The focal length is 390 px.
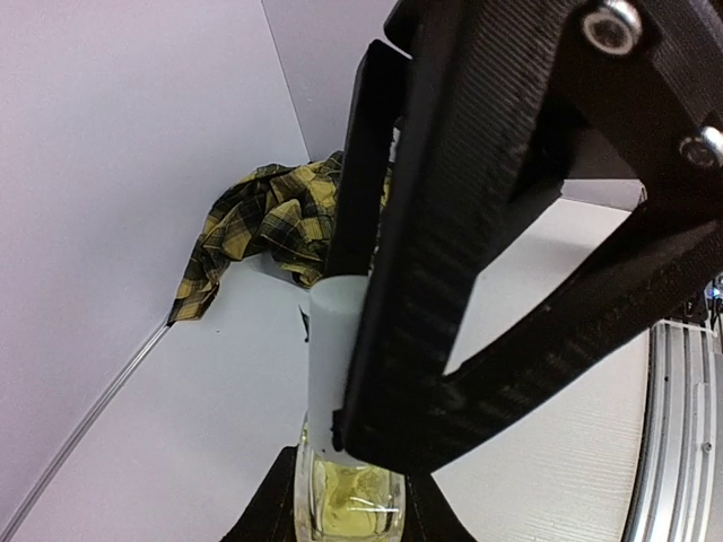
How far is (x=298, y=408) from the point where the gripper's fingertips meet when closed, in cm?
38.8

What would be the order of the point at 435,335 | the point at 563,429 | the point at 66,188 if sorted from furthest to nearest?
1. the point at 66,188
2. the point at 563,429
3. the point at 435,335

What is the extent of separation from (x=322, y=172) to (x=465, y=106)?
0.658 m

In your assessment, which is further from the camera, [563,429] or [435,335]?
[563,429]

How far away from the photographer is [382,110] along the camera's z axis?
0.297 feet

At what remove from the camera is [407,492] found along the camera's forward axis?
0.220ft

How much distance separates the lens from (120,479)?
412 mm

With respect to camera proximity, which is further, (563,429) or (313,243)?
(313,243)

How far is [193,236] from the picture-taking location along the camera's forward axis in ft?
2.233

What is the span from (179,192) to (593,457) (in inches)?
28.63

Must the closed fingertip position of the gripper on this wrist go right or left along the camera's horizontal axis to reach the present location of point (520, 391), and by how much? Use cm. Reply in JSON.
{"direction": "right", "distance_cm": 2.3}

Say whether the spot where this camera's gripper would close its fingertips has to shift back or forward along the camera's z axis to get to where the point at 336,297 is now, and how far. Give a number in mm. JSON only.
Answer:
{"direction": "back", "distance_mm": 35}

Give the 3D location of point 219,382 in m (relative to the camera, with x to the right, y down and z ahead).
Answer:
(-0.186, 0.167, 0.507)

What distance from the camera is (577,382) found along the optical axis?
38.7 cm

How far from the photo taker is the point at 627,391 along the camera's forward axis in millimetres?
357

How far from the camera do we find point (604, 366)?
0.389 metres

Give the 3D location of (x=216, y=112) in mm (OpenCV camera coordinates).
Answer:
(-255, -288, 660)

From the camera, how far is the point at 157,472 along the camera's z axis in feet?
1.359

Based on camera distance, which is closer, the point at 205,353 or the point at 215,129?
the point at 205,353

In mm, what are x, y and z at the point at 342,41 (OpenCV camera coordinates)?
(-17, -436, 666)

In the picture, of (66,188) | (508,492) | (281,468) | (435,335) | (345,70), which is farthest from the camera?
(345,70)

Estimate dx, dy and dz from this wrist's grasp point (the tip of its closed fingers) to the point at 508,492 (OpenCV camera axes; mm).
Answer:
(160, 181, 229)

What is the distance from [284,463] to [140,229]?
61.2cm

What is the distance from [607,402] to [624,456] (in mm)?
70

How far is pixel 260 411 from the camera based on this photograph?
0.461 m

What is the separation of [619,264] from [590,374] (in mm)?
441

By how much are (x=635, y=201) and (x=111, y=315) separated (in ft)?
3.110
